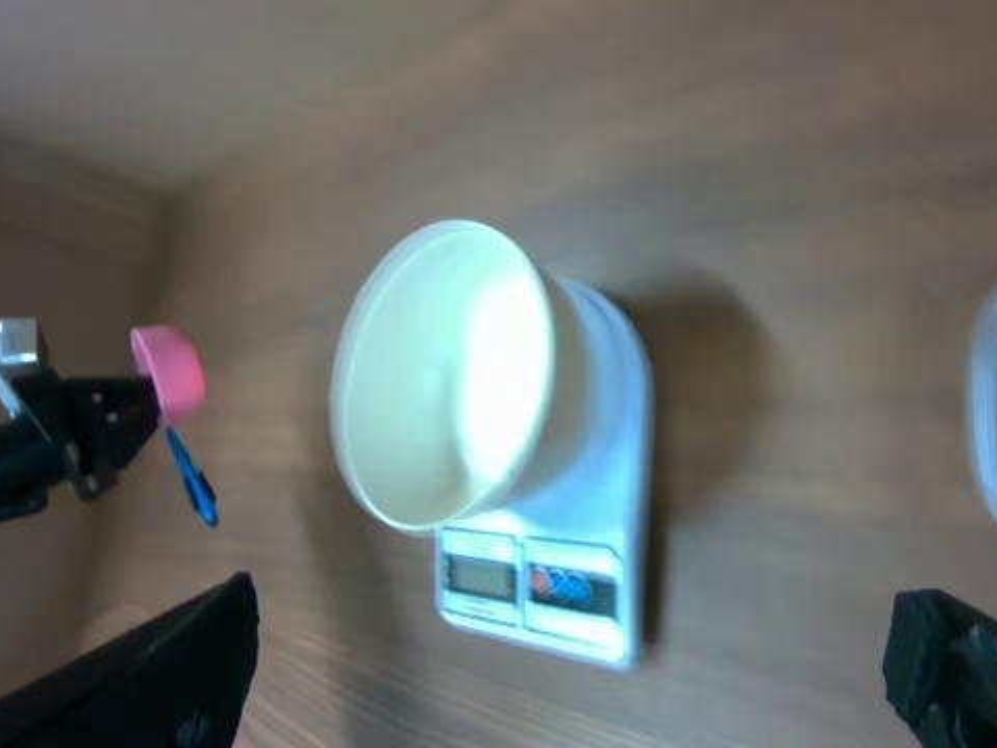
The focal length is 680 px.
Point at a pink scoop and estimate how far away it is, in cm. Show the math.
Pixel: (163, 345)
Edges: (154, 328), (188, 414)
Apparent size = √((188 - 154)² + (414 - 328)²) = 92 px
True size ≈ 7.0 cm
Depth = focal length · true size / apparent size = 680 · 7.0 / 92 = 51.7 cm
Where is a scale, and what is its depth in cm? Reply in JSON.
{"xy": [541, 559], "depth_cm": 39.6}
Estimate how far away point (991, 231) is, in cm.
30.2
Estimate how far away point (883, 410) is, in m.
0.316
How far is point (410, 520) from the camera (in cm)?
35.5
